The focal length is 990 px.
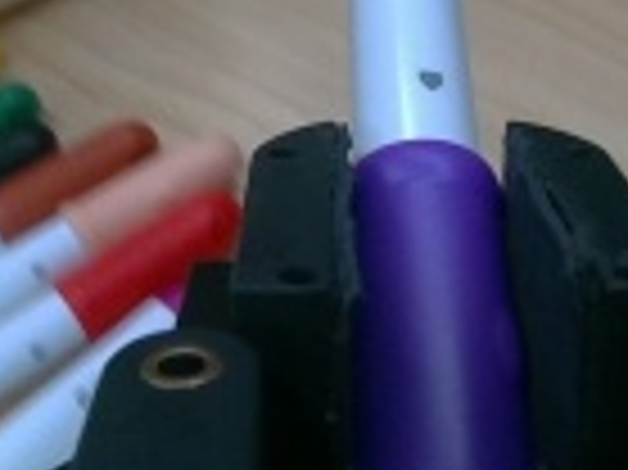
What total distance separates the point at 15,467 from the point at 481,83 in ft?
0.52

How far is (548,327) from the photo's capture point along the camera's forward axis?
83 mm

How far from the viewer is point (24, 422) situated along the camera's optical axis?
0.20 m

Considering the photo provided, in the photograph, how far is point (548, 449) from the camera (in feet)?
0.27

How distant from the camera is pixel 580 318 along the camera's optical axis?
0.07 metres

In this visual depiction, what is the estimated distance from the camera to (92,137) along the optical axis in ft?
0.82

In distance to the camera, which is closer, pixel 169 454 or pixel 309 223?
pixel 169 454

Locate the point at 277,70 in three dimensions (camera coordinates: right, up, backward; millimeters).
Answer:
(-10, 49, -285)

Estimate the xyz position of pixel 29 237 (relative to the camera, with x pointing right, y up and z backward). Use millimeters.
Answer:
(-67, 0, -234)

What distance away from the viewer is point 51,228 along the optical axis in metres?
0.23

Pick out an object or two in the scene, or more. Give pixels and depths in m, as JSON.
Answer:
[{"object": "purple marker", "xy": [413, 115], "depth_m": 0.115}]

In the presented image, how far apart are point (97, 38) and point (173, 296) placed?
10.6 cm

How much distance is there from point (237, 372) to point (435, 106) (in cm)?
5.6

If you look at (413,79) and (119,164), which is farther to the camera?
(119,164)

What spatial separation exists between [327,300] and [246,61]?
0.22 m

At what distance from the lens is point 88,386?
21.0cm

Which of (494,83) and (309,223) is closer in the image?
(309,223)

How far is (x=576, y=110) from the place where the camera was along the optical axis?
27.2 centimetres
